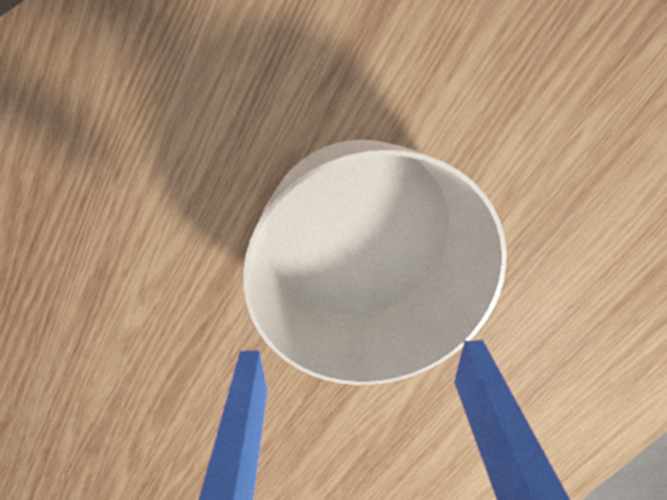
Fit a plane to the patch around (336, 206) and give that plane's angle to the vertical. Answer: 90 degrees
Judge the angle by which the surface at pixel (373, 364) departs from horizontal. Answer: 87 degrees
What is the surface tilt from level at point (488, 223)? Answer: 87 degrees
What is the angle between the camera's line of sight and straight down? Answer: 25 degrees
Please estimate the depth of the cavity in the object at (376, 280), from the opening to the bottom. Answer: 0.05 metres
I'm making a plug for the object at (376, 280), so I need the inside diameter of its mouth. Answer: 0.10 metres
